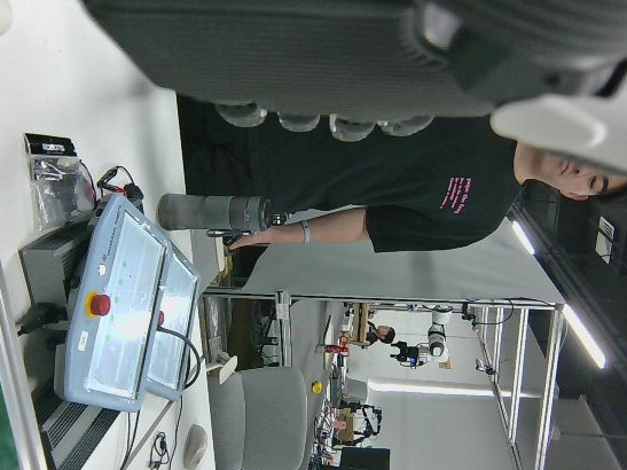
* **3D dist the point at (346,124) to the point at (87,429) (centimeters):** 76.1
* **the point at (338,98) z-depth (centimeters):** 10.4
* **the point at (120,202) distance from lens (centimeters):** 80.6
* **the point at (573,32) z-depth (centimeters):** 7.2
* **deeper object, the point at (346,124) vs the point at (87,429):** point at (87,429)
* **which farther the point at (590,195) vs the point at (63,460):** point at (590,195)
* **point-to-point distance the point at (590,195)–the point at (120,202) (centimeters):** 92.4
